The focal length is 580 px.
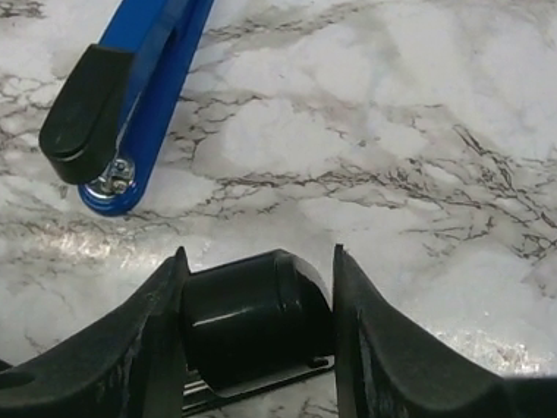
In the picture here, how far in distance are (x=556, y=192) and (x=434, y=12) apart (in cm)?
11.8

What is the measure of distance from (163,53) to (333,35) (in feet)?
0.312

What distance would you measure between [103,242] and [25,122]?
0.301 ft

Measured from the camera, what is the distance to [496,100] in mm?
295

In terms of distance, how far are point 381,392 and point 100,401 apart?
0.034 metres

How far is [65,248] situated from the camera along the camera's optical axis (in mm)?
307

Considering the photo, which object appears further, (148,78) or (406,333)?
(148,78)

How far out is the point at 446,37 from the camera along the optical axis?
30.9 centimetres

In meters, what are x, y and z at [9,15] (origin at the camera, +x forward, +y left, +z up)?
(0.358, 0.169, 0.121)

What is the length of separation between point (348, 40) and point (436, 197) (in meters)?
0.102

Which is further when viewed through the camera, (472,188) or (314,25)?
(314,25)

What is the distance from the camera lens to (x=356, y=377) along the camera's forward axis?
0.085m

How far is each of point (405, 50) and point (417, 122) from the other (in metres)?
0.043

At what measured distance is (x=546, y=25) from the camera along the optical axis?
11.91 inches

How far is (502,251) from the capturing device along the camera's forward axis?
0.897ft

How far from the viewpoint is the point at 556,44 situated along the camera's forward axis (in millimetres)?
299

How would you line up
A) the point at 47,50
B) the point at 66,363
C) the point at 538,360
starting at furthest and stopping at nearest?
the point at 47,50 → the point at 538,360 → the point at 66,363

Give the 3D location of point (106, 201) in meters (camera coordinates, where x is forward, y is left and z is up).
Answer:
(0.302, 0.090, 0.004)

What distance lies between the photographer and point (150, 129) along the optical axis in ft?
1.022

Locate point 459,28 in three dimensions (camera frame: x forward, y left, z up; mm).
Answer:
(310, -99, 98)

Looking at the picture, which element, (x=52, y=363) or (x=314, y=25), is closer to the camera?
(x=52, y=363)

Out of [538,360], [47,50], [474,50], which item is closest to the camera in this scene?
[538,360]

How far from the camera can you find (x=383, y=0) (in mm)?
321
